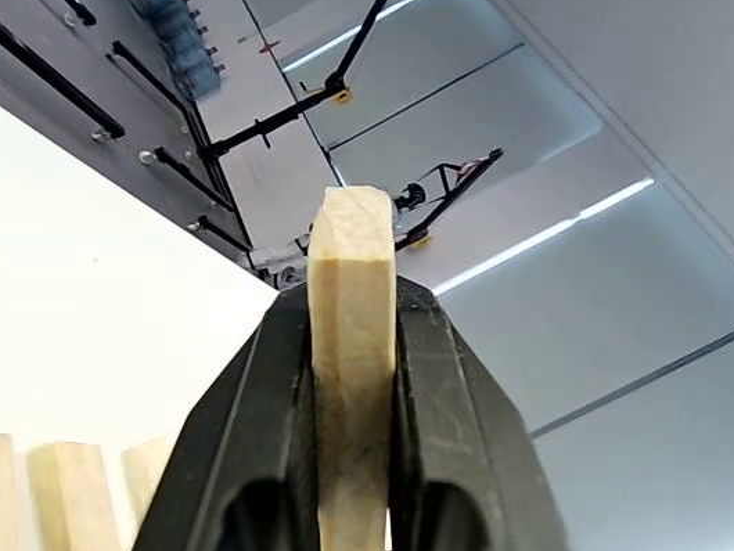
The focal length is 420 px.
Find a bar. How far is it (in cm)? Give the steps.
Position in the image: (346, 252)
Endpoints: (312, 370), (394, 370)
Apparent size = 394 − 312 = 82 px
Real size ≈ 1.3 cm
Distance = focal length × real size / apparent size = 420 × 1.3 / 82 = 6.7 cm
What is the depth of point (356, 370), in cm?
6.6
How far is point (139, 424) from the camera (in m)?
0.34
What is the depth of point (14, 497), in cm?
20.0
